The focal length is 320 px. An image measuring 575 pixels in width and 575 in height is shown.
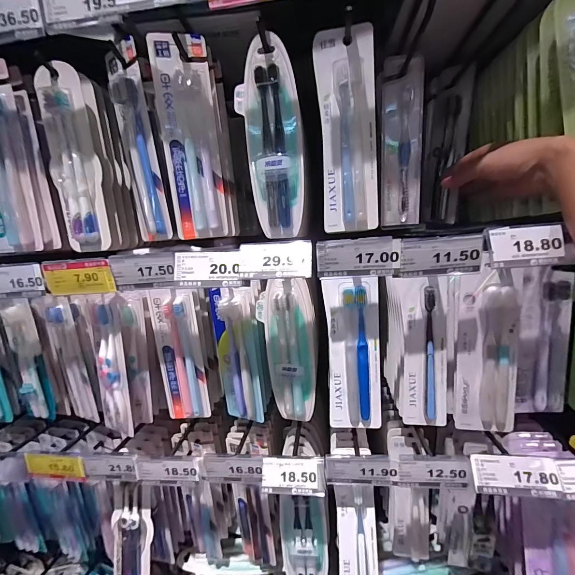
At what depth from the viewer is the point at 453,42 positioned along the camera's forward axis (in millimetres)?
483

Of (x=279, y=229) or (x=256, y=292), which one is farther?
(x=256, y=292)

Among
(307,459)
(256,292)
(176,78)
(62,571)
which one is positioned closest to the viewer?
(176,78)

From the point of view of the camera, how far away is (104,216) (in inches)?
17.27

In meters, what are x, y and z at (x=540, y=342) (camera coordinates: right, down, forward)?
(0.340, 0.074, 0.433)

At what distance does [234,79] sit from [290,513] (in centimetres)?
63.2

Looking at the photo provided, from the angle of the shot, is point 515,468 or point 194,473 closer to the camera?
point 515,468

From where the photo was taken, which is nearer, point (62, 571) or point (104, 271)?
point (104, 271)

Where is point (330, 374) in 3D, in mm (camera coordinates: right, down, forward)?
(59, 120, 442)

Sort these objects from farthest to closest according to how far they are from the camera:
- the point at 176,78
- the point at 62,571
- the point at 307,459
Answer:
the point at 62,571 → the point at 307,459 → the point at 176,78

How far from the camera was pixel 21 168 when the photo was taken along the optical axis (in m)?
0.430

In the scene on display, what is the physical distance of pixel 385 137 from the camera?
1.572 ft

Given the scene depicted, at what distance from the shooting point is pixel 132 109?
1.274 ft

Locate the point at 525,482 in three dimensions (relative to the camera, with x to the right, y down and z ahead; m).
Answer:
(0.277, 0.227, 0.375)

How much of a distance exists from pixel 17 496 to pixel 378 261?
733 millimetres

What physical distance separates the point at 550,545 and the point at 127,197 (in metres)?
0.770

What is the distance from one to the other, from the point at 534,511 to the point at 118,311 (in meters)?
0.630

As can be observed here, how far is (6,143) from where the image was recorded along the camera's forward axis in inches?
16.65

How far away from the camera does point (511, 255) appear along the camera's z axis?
0.326 m

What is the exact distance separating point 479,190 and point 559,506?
443 mm

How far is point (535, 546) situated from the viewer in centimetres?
44.7

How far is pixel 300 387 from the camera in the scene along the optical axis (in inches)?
18.29

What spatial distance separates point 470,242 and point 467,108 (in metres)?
0.295
